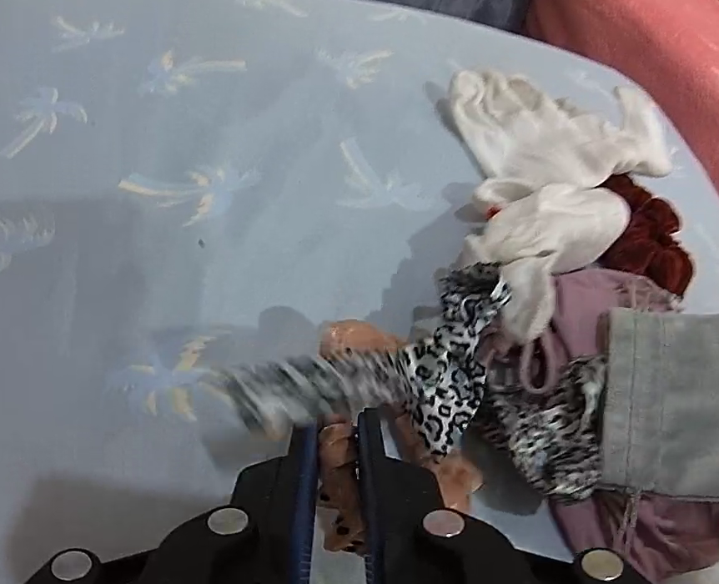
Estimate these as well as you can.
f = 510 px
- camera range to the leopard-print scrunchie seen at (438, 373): 0.142 metres
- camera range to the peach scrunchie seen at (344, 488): 0.119 metres
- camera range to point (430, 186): 0.239 metres
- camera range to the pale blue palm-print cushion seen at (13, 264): 0.163 metres
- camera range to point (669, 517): 0.155 metres
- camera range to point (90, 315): 0.163 metres
